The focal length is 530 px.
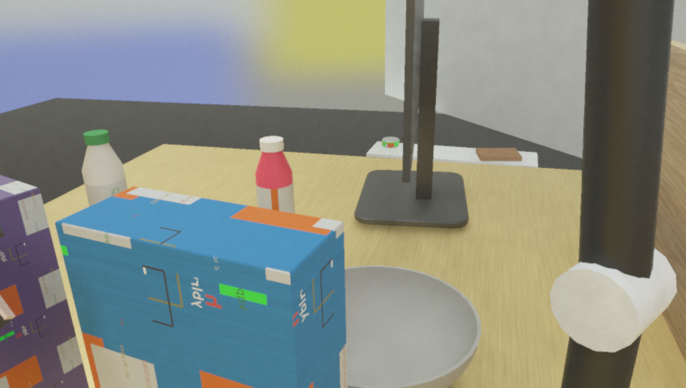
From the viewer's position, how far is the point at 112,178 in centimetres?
69.7

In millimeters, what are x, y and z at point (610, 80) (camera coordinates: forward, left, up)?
(279, -140, 59)

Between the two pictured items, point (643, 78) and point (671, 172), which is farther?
point (671, 172)

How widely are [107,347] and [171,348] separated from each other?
57 mm

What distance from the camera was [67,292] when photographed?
2.073 feet

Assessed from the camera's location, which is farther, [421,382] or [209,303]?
[421,382]

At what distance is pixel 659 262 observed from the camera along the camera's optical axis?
322 mm

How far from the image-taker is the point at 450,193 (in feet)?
2.85

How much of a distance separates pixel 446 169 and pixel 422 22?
13.15 inches

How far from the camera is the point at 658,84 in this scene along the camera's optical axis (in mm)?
275

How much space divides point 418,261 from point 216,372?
41.5 centimetres

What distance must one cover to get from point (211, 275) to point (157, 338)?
0.07 metres

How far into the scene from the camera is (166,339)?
12.32 inches

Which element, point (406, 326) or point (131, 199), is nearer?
point (131, 199)

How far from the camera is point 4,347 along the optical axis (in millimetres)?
406

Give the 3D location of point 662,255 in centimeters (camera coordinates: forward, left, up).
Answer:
(32.8, -19.6, -3.8)

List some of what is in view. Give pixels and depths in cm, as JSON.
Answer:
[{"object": "monitor", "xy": [387, 184], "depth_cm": 91.1}, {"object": "bowl", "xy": [406, 329], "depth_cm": 53.8}]

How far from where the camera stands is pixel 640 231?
11.69 inches
